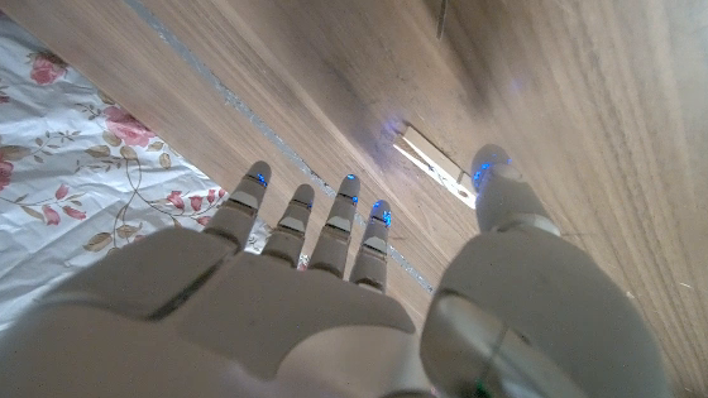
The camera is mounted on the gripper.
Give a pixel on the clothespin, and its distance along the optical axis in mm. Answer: (434, 168), 199 mm
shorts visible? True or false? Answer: False
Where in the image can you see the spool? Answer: No spool visible
